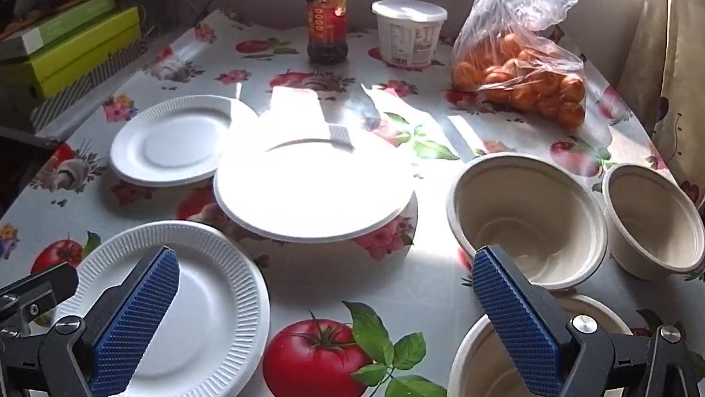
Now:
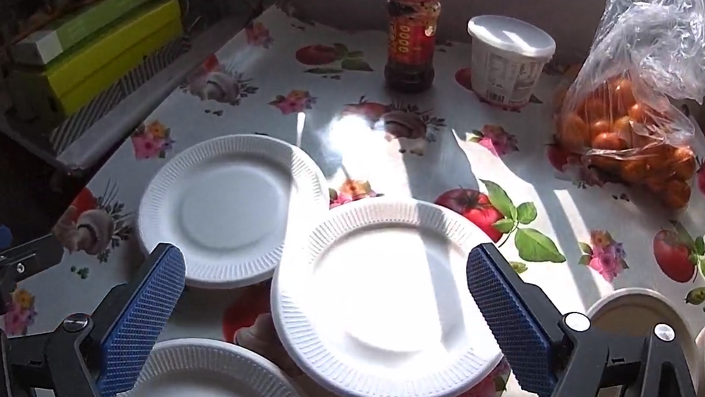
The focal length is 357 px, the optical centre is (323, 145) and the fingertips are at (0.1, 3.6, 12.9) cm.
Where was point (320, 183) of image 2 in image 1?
[253, 120]
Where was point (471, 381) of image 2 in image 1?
[378, 223]
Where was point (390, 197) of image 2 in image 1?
[307, 122]
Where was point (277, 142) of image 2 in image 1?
[219, 97]
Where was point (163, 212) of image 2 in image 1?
[130, 149]
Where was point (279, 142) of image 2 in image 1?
[221, 98]
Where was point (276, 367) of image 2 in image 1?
[220, 232]
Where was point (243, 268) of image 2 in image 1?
[193, 172]
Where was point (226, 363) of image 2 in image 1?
[178, 235]
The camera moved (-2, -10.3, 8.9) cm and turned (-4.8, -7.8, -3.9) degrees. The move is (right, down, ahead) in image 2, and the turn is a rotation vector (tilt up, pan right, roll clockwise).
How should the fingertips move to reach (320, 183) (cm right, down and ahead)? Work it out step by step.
Same point in image 1: (253, 120)
Lens distortion: small
Corrected for the turn = (253, 120) rotated by (4.8, 7.8, 3.9) degrees = (305, 87)
Disparity in y = 87 − 183 = -96 px
Pixels from centre = 87 − 145 = -58 px
Depth = (focal length × move down − pixels from centre × move ahead) / disparity = (357 × (-10.3) − (-58) × 8.9) / (-96) = (-3677.1 − (-516.2)) / (-96) = -3160.9 / (-96) = 32.9 cm
Right of the camera = (x − centre x) × depth / focal length = (320 − 323) × 32.9 / 357 = -0.3 cm
Down from the camera = (y − centre y) × depth / focal length = (183 − 145) × 32.9 / 357 = 3.5 cm
From the fingertips = (right, down, depth) − fingertips = (-0.3, 3.5, 32.9) − (0.1, 3.6, 12.9) = (-0.4, -0.1, 20.0) cm
Between the fingers? no
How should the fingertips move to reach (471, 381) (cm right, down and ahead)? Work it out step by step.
Same point in image 1: (378, 223)
Lens distortion: too large to triangulate
Estimated depth ≈ 16.8 cm
Right of the camera ≈ 9.0 cm
Down from the camera ≈ 14.3 cm
From the fingertips = (right, down, depth) − fingertips = (9.0, 14.3, 16.8) − (0.1, 3.6, 12.9) = (8.9, 10.7, 3.9) cm
Between the fingers? no
